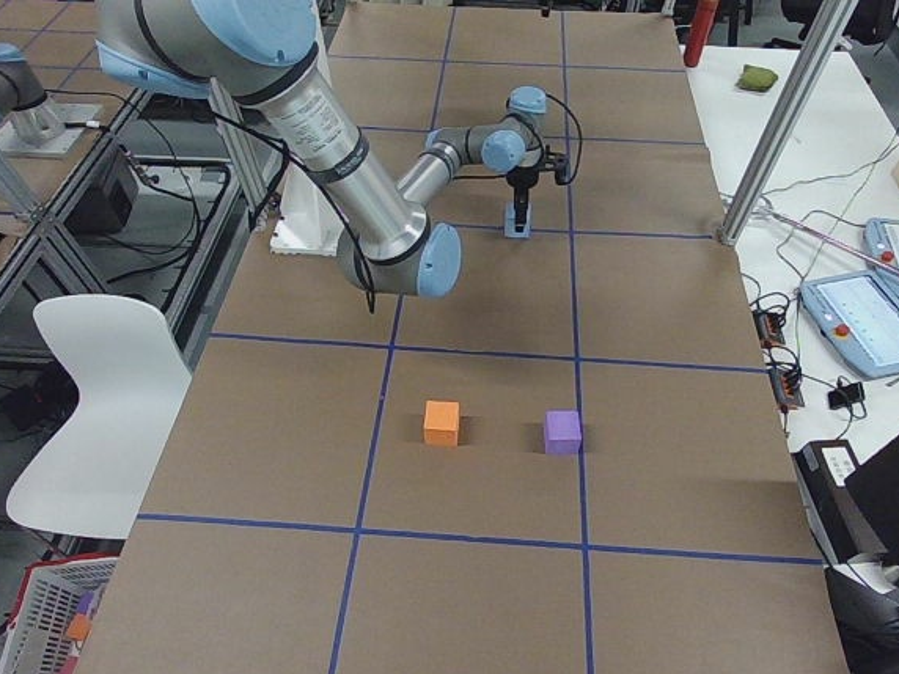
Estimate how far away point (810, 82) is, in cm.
109.0
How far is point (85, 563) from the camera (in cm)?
161.7
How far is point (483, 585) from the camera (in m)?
0.966
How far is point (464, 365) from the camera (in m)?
1.222
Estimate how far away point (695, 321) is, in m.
1.297
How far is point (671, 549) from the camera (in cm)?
100.1
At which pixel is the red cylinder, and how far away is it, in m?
(701, 24), 2.012 m
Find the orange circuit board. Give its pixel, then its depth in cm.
(786, 382), 127.7 cm
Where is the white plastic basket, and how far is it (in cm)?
(55, 602), 165.7 cm
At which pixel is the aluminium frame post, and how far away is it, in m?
(829, 24), 1.014 m
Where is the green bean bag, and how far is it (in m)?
(758, 79), 2.015 m
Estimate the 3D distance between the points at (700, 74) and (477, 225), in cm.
123.3
